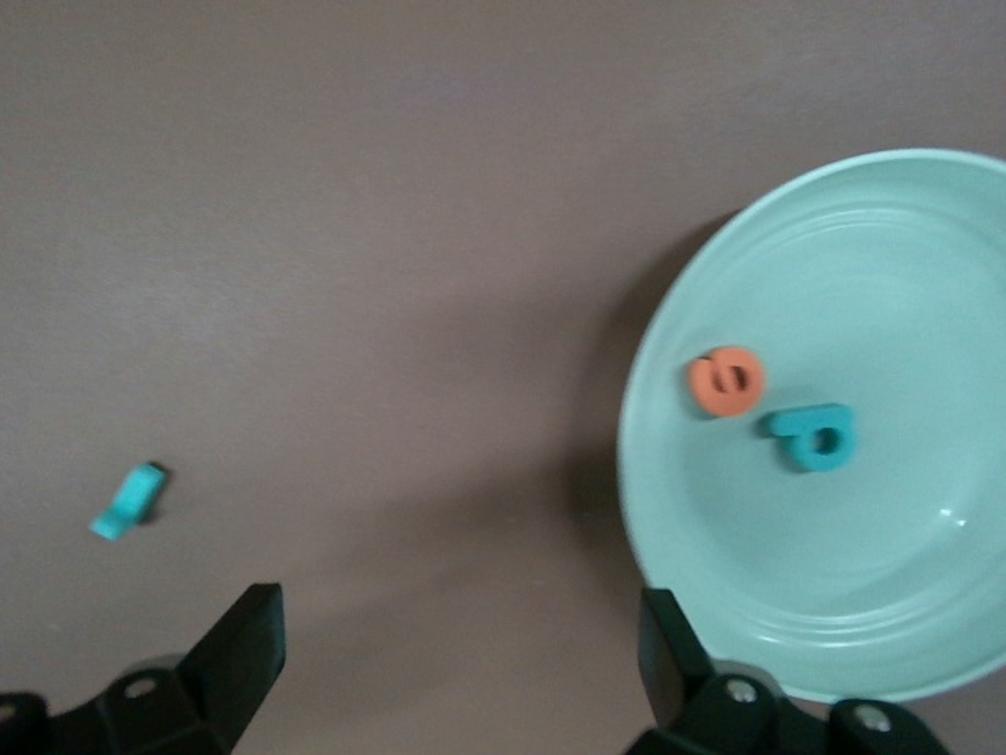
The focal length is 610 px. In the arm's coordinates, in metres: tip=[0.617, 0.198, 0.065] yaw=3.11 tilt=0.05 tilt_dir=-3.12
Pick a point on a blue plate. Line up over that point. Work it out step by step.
Blue plate: at (851, 581)
Where the gripper would land: (467, 517)
Error right in the picture ≈ 0.151 m
Error up in the picture ≈ -0.030 m
Picture right, in the arm's axes = (cos(yaw), sin(yaw)) = (cos(3.11), sin(3.11)) = (-1.000, 0.032)
Picture up, in the arm's axes = (-sin(yaw), cos(yaw)) = (-0.032, -1.000)
Move = error right * picture right + error up * picture up = 0.151 * (-1.000, 0.032) + (-0.030) * (-0.032, -1.000) = (-0.150, 0.035) m
Goal = tip + move = (0.617, 0.198) + (-0.150, 0.035) = (0.467, 0.233) m
Distance to move = sqrt((-0.150)^2 + 0.035^2) = 0.154 m
Lined up already (within 0.02 m)? 0.154 >= 0.02, so no
